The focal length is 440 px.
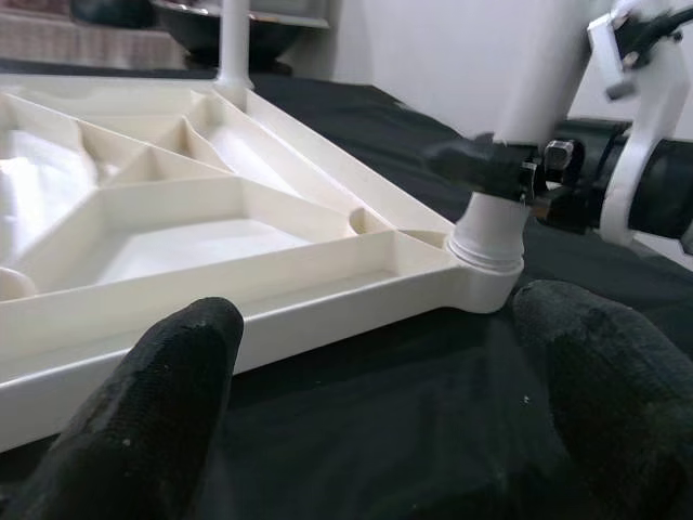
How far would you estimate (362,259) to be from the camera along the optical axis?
29.7 centimetres

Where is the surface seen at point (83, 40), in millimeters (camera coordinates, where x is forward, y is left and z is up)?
(1158, 717, 581)

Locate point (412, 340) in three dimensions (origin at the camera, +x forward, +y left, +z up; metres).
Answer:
(0.264, -0.036, -0.049)

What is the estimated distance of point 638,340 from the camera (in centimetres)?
7.0

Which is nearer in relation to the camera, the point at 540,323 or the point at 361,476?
the point at 540,323

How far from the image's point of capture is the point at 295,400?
21.3 cm

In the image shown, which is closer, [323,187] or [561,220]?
[561,220]

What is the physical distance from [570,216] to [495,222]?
0.169ft

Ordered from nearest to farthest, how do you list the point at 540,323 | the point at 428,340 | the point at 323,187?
the point at 540,323 < the point at 428,340 < the point at 323,187

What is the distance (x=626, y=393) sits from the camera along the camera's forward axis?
0.067 metres

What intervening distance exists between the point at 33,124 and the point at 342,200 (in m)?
0.320

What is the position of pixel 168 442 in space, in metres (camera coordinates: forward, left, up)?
(0.064, 0.027, -0.027)

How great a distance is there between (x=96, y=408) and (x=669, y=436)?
0.259 feet

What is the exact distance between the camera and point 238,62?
0.598 metres

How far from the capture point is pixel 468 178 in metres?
0.246

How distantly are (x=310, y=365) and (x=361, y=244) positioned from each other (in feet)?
0.303

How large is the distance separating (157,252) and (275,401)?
0.461ft

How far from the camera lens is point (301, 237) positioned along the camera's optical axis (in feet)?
1.091

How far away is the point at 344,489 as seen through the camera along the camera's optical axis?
182 millimetres

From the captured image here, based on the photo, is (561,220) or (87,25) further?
(87,25)

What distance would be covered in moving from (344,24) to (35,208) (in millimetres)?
956

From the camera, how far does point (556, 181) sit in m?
0.224

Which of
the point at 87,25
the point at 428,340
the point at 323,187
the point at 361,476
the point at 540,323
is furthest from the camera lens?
the point at 87,25
